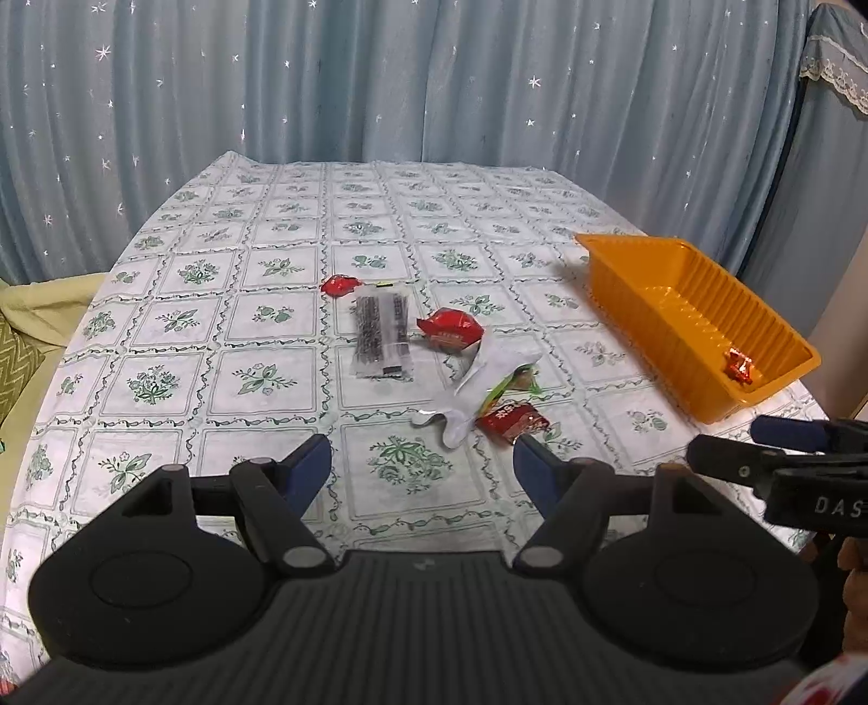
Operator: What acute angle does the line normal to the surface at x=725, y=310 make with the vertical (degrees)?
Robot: 77
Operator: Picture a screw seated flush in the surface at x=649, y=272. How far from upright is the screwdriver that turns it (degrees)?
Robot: 73
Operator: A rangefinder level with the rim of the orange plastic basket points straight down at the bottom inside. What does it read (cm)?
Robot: 6.3
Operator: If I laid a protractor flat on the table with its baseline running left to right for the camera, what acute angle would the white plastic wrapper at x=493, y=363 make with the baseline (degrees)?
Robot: 48
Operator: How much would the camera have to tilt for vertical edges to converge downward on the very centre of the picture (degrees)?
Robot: 48
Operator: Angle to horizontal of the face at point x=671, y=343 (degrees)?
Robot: 69
